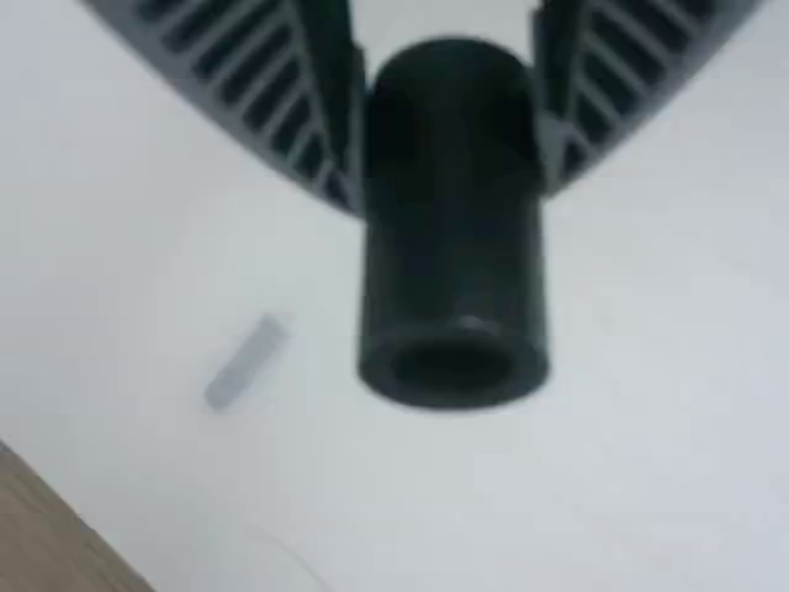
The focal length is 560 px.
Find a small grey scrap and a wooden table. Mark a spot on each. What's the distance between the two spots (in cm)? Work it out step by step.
Small grey scrap: pixel (243, 360), depth: about 25.7 cm
Wooden table: pixel (37, 532), depth: about 25.6 cm
Gap across the image: about 12.3 cm
Depth gap = 25.7 - 25.6 = 0.1 cm
Total distance = sqrt(gap across the image^2 + depth gap^2) = sqrt(12.3^2 + 0.1^2) = 12.3 cm
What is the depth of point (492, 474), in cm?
27.8
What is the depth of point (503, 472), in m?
0.279
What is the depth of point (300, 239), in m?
0.253
